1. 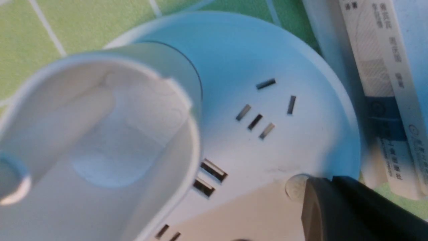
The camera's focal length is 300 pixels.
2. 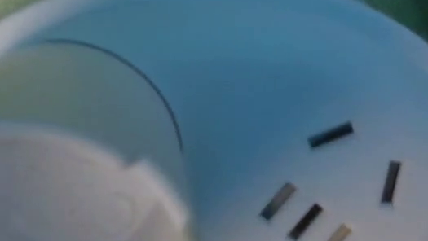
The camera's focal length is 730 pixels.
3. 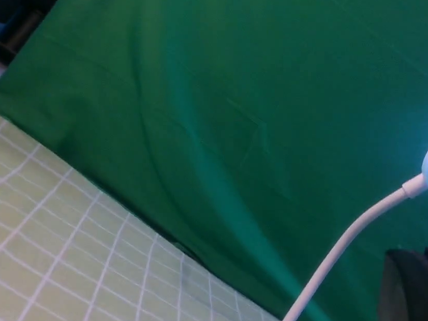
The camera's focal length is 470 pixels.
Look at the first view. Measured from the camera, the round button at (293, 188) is 131mm away.
